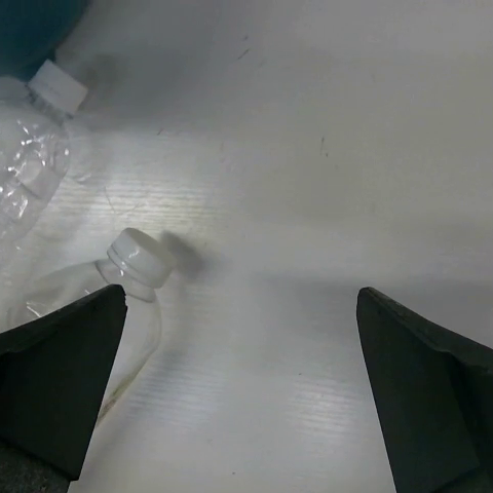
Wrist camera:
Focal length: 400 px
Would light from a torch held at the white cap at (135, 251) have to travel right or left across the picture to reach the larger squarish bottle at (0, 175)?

left

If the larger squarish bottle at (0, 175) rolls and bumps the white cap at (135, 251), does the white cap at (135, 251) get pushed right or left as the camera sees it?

right

